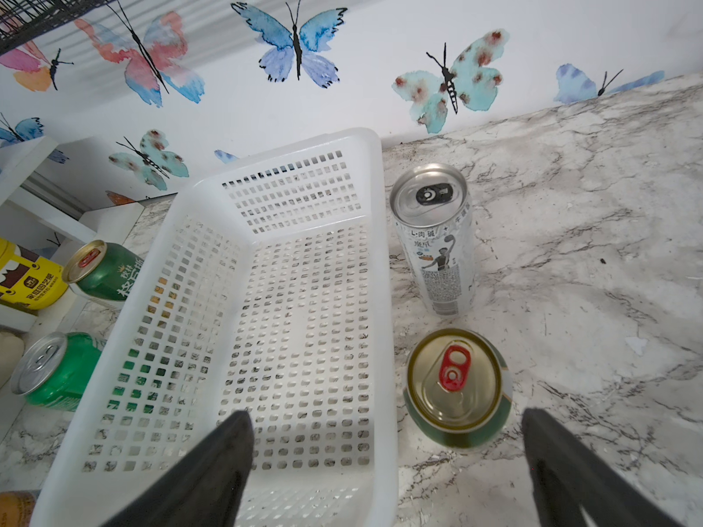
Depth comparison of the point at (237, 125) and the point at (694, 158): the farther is the point at (237, 125).
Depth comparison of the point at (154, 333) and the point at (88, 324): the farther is the point at (88, 324).
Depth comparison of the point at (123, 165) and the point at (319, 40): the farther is the point at (123, 165).
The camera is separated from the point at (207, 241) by 38.8 centimetres.
